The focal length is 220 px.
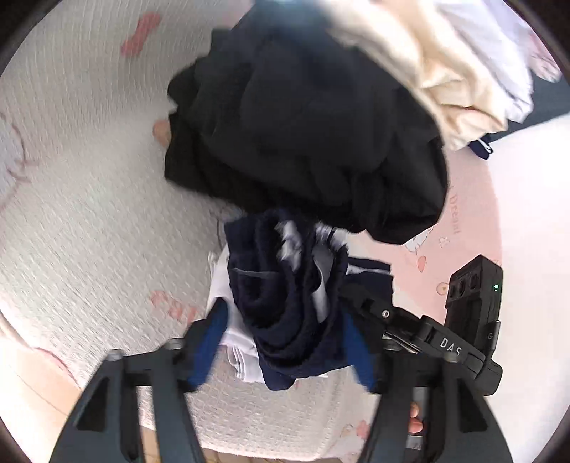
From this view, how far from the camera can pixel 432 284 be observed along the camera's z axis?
0.703m

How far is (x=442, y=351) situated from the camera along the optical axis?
0.088 meters

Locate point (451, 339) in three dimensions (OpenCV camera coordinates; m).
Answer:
(0.092, 0.054, 0.086)

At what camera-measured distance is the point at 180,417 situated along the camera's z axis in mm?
40

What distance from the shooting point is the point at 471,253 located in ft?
1.982

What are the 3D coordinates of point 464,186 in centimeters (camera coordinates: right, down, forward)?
(53.1, -16.0, 47.4)

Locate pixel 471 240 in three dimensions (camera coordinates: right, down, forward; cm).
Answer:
(66.7, -0.2, 57.4)

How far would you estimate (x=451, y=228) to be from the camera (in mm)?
572

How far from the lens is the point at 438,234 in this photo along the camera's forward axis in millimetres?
600

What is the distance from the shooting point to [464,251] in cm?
60.7

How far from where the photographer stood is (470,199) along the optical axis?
1.613 feet

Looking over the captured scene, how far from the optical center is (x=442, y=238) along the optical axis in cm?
60.4
